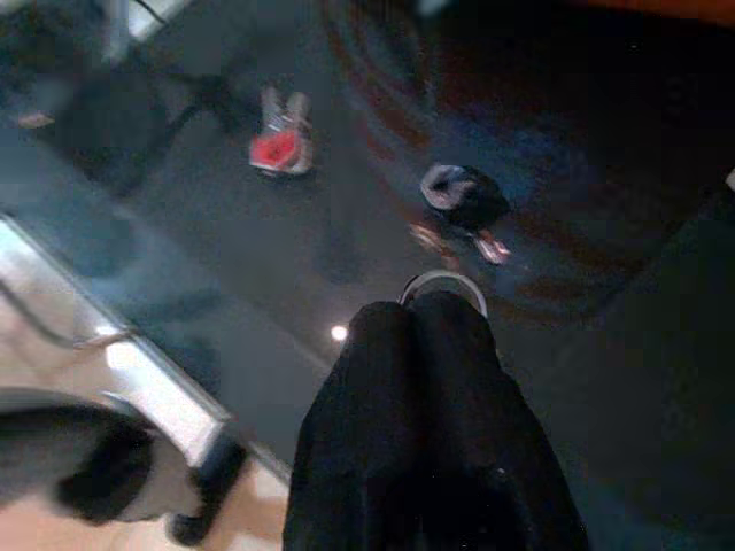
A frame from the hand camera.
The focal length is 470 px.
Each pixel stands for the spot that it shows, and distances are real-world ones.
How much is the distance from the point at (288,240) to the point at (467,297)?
about 3.3 in
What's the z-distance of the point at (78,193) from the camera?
about 8.6 in
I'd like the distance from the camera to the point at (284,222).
about 7.4 in
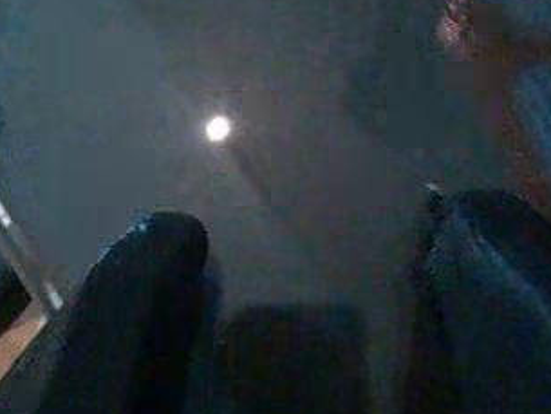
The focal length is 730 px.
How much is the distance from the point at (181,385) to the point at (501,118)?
about 2.8 in
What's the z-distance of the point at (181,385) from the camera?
about 3.3 in
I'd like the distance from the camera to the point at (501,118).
about 4.8 in
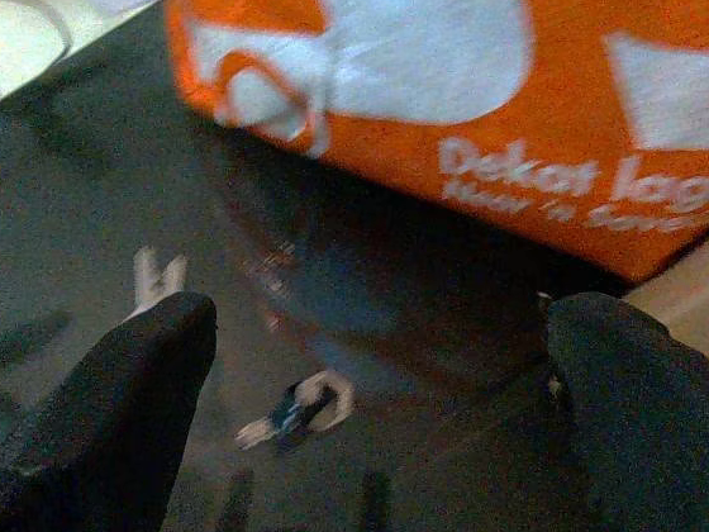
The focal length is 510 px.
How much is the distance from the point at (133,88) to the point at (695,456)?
about 12.0 in
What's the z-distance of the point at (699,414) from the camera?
about 2.5 in
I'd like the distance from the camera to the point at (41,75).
about 11.2 in
